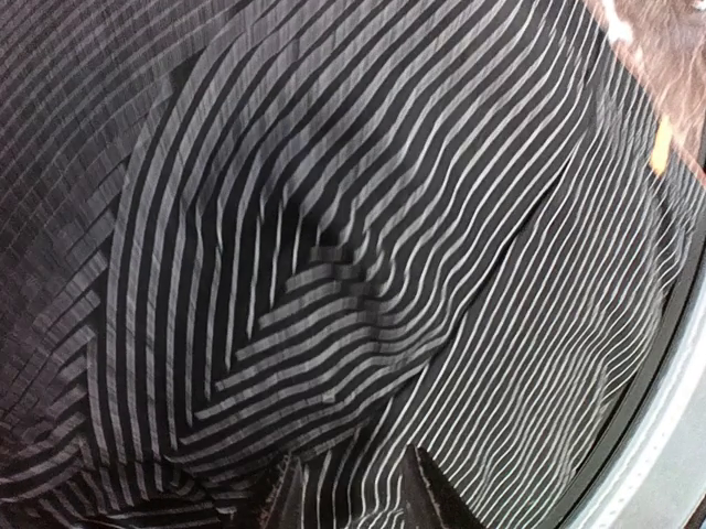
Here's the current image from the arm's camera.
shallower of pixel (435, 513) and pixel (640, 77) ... pixel (435, 513)
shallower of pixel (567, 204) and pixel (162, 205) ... pixel (162, 205)
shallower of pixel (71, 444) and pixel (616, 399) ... pixel (71, 444)
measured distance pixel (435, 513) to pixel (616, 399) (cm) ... 15.1
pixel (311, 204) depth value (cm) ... 8.7
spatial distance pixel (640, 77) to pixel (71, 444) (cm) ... 25.1
